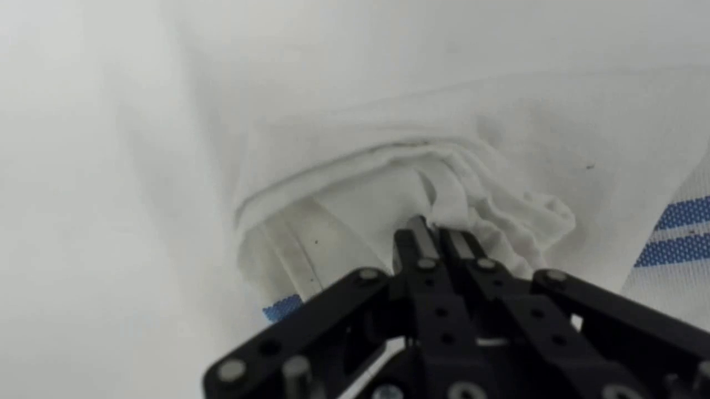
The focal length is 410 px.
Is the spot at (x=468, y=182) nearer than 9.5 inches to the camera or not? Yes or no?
Yes.
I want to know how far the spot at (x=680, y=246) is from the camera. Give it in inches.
6.6 inches.
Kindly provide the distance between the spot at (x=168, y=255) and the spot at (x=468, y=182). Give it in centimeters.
16.4 centimeters.
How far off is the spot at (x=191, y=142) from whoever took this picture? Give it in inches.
7.7 inches.
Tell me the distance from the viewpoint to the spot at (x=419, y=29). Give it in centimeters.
16.3 centimeters.
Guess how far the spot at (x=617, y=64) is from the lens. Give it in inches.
6.2 inches.
